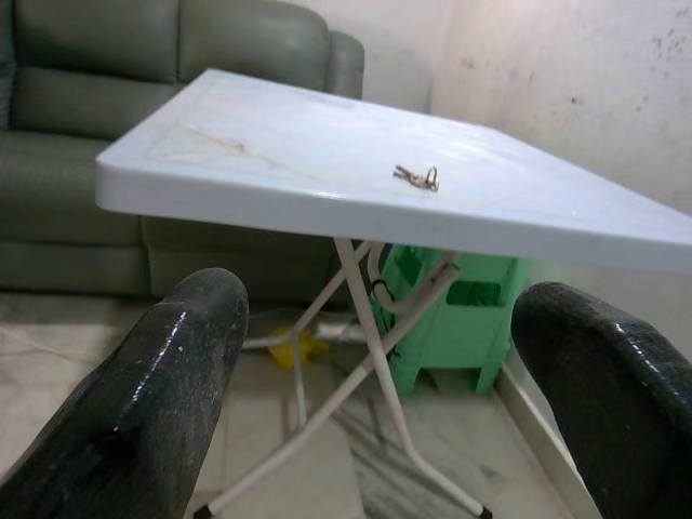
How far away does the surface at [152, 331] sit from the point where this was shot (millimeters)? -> The depth is 70mm.
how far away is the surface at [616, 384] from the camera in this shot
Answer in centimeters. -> Estimated at 6.9cm.
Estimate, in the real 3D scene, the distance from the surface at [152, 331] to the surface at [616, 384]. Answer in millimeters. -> About 74mm, straight-line.
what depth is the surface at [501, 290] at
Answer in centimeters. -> About 118.1cm from the camera.
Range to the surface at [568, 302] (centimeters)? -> Its depth is about 8.7cm.
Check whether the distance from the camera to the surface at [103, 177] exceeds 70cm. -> No
